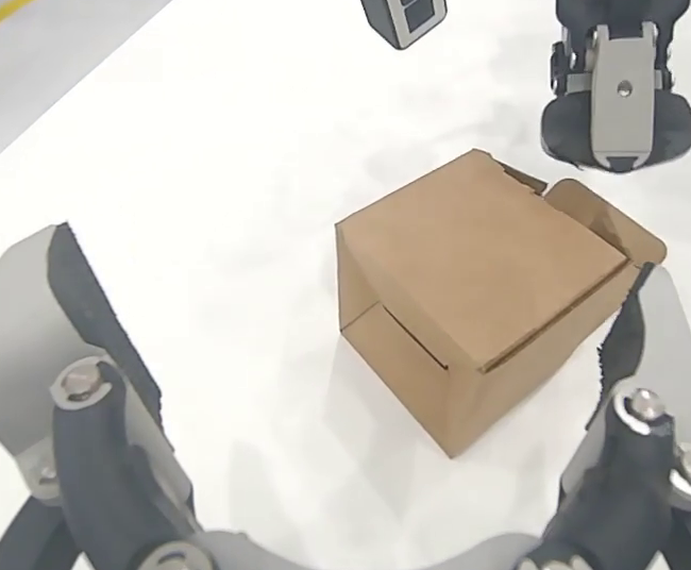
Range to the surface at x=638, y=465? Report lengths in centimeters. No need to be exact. Around 7 cm
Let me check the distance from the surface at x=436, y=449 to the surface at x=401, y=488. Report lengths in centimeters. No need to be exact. Around 2 cm
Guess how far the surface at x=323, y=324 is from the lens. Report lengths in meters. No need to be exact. Around 0.27 m
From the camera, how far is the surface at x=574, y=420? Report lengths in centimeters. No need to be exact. Around 23 cm
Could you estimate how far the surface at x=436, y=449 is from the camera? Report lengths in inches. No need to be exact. Around 9 in
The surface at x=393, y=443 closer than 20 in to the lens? Yes
